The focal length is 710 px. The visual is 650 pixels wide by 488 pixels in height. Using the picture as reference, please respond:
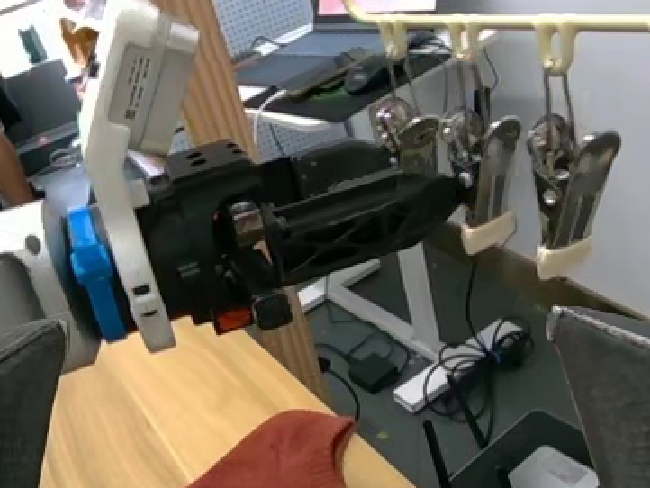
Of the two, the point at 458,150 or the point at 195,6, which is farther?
the point at 195,6

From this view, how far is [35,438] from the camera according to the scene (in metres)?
0.089

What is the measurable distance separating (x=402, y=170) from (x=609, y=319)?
0.516 ft

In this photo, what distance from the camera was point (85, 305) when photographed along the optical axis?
24.1 cm

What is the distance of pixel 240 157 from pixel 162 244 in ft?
0.129

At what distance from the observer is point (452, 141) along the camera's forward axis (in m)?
0.250

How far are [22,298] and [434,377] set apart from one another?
1.163 m

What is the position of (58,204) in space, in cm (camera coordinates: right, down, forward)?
(-9.2, -1.4, 23.6)

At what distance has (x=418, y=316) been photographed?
1.389 metres

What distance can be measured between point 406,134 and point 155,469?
33.2 cm

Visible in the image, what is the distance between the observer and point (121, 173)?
0.215 metres

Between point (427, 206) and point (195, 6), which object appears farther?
point (195, 6)

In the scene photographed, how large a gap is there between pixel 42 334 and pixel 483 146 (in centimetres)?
18.5

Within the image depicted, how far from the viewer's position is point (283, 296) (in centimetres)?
24.5

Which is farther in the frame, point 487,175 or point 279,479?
point 279,479

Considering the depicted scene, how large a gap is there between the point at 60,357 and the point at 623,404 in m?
0.077

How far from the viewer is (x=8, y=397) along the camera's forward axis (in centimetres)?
7.9

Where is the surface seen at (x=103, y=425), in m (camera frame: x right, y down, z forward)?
(-0.172, 0.141, 0.530)

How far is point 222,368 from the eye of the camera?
0.560 meters

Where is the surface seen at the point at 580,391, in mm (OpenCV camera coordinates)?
(36, 21, 104)

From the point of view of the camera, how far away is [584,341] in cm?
10.2
